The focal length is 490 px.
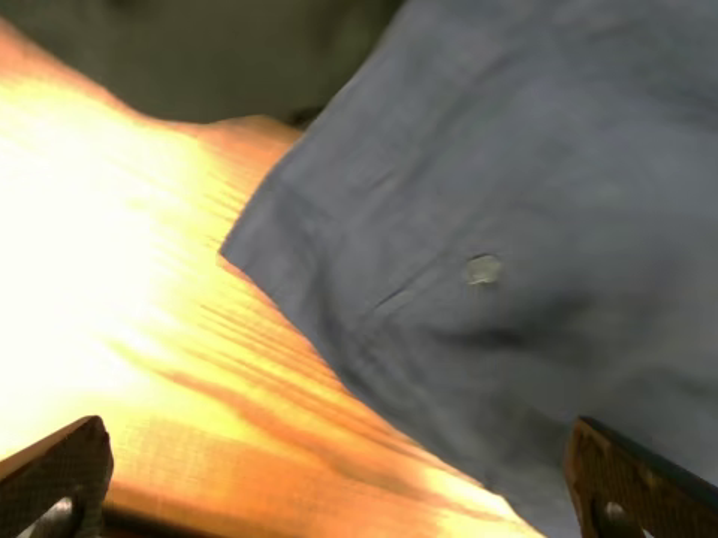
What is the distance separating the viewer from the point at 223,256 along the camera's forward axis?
25.3cm

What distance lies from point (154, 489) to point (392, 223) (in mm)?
231

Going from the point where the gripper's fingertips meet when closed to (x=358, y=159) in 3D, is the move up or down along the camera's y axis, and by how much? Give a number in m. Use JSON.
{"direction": "up", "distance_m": 0.088}

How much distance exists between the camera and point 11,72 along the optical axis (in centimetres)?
21.5

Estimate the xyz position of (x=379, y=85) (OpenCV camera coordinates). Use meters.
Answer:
(0.008, -0.076, 0.201)

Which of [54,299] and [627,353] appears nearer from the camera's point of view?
[54,299]

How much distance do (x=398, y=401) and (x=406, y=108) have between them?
170 millimetres

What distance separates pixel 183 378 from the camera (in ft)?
0.914

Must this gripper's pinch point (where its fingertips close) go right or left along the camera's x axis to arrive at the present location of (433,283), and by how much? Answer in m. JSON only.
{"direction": "right", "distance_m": 0.044}

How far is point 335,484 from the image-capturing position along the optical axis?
1.035 ft

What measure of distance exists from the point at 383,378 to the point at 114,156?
18.8 cm

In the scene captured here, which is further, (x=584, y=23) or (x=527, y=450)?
(x=527, y=450)

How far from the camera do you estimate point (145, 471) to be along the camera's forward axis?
302 mm

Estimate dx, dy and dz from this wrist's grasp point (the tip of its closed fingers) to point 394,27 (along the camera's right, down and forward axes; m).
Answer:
(0.018, -0.128, 0.093)

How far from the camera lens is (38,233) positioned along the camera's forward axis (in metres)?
0.242

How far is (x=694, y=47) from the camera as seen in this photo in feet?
0.759

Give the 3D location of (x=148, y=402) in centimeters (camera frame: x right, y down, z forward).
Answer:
(-12.5, 8.0, 28.3)

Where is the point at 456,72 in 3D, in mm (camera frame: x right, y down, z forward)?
(43, -87, 216)

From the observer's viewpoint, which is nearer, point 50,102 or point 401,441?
point 50,102

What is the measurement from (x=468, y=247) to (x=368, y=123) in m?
0.087

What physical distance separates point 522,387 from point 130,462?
24.8 cm

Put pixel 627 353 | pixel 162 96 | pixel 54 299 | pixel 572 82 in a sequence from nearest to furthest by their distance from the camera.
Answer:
pixel 162 96, pixel 572 82, pixel 54 299, pixel 627 353

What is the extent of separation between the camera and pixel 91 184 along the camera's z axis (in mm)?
235

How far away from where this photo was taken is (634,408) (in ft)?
1.009

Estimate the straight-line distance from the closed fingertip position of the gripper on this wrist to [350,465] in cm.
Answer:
23.3

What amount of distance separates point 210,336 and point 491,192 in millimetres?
171

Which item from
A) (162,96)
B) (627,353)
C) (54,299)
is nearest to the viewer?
(162,96)
